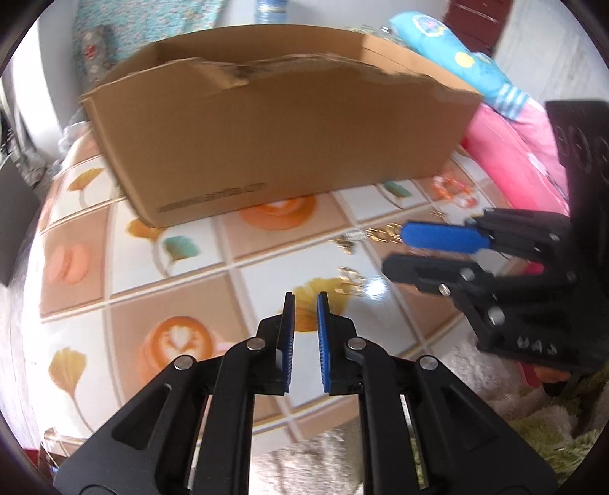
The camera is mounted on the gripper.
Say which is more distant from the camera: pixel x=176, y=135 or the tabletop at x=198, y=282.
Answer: The tabletop at x=198, y=282.
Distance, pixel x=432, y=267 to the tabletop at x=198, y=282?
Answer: Around 137mm.
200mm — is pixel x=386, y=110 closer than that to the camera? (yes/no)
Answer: Yes.
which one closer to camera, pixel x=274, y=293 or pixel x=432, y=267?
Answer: Pixel x=432, y=267.
